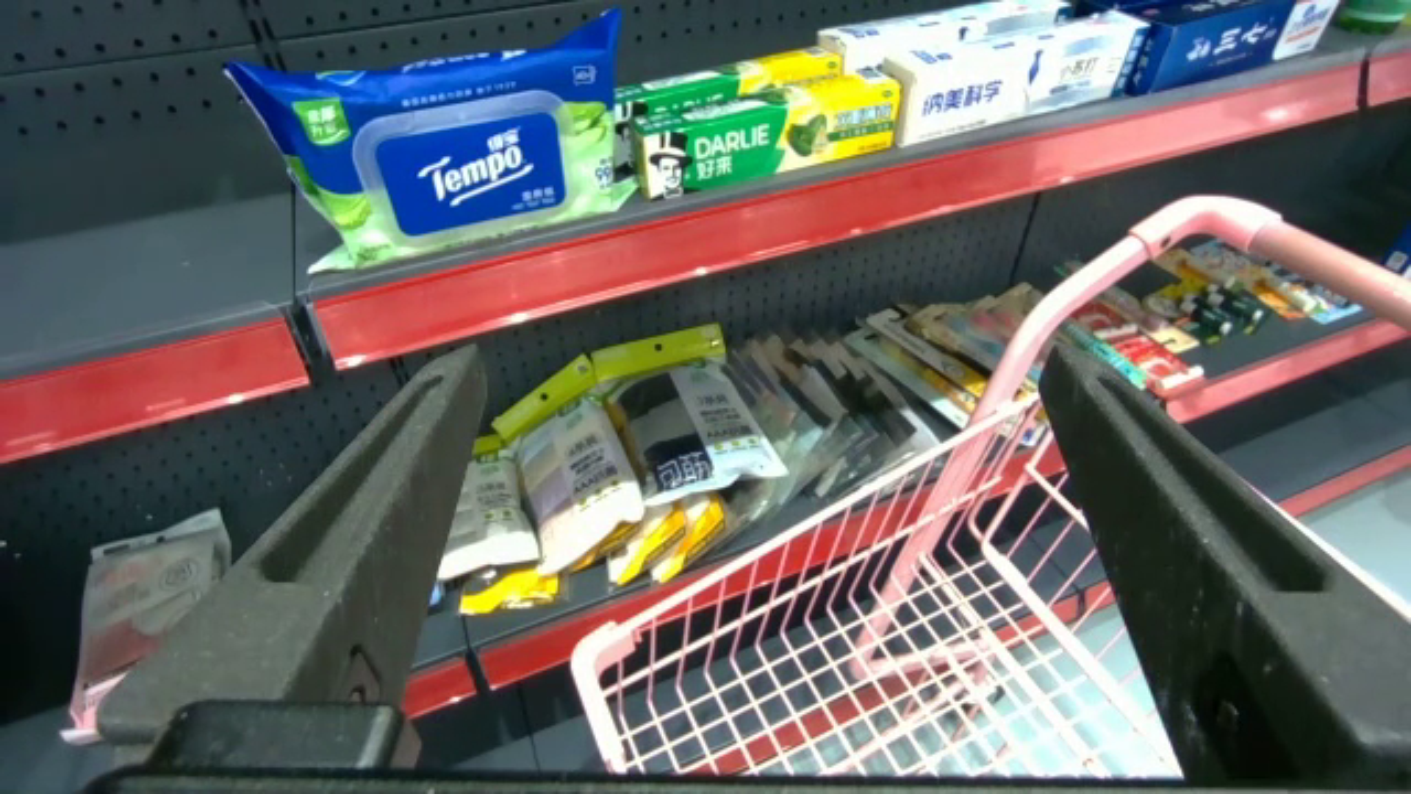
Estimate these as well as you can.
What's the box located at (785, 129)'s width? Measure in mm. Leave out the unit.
52

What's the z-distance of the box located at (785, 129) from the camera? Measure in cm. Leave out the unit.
49.4

